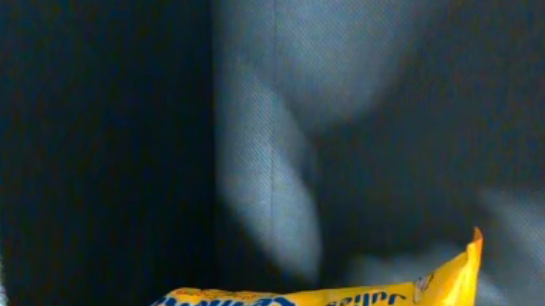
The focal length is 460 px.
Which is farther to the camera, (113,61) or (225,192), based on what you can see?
(225,192)

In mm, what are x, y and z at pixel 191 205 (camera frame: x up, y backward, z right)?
(-14, -127, -22)

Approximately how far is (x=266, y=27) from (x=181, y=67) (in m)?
0.028

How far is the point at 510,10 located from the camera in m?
0.110

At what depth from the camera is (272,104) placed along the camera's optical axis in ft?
0.440

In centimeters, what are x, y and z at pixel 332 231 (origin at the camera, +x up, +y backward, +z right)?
(-2.3, -13.3, 1.8)

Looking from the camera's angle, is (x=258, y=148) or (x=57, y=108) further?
(x=258, y=148)

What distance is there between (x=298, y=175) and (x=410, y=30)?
5.0 cm

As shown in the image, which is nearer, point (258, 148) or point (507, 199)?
point (507, 199)

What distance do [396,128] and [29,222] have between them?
0.088 m

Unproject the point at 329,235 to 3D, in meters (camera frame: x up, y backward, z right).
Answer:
(-0.024, -0.134, 0.017)

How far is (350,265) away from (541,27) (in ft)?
0.261

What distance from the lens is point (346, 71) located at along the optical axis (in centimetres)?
12.6

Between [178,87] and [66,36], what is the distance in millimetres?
39

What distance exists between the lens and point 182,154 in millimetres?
121

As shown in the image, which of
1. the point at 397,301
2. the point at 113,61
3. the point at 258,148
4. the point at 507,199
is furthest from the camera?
the point at 258,148

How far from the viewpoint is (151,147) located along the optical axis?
0.352ft

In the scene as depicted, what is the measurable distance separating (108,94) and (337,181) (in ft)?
0.218

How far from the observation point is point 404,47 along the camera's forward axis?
0.393 feet

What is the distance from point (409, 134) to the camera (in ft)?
0.401

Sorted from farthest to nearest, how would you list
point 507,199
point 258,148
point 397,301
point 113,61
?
1. point 258,148
2. point 507,199
3. point 113,61
4. point 397,301

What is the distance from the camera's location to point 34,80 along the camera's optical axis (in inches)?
2.99

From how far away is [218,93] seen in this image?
5.46 inches
